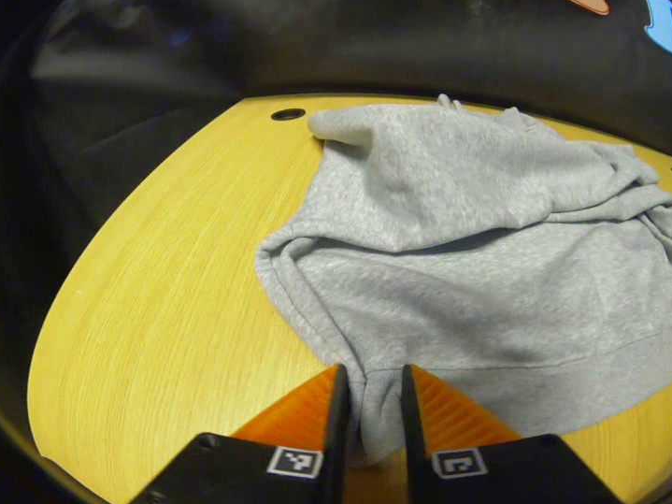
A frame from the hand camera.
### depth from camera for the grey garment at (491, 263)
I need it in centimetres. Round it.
18 centimetres.

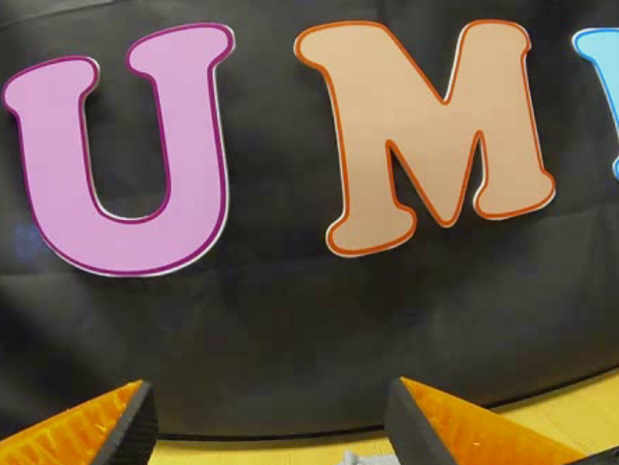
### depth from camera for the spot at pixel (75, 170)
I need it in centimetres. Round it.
48 centimetres.

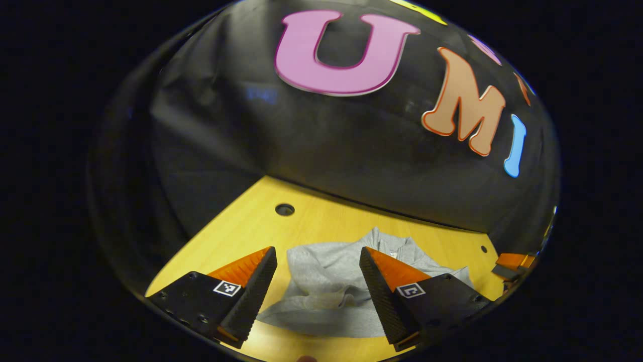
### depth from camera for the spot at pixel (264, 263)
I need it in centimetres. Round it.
10 centimetres.

